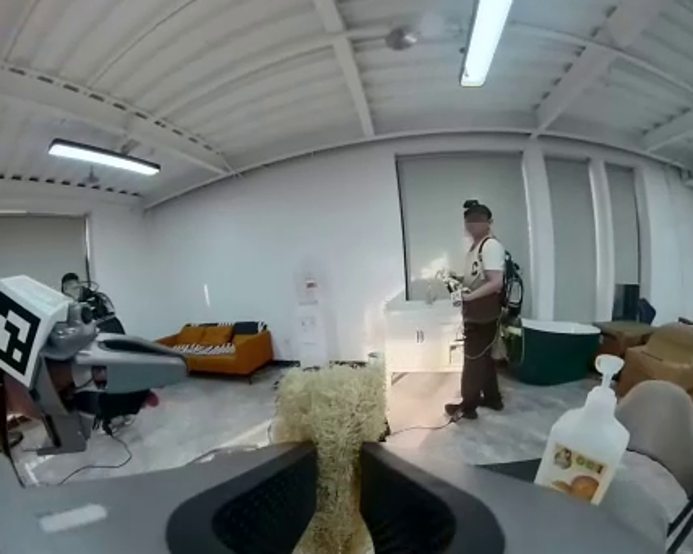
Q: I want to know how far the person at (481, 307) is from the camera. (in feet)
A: 4.9
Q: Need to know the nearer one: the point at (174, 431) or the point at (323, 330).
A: point at (174, 431)
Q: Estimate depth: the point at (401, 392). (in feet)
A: 6.9
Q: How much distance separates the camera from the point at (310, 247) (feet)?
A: 9.6
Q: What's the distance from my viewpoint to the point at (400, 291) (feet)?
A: 8.9
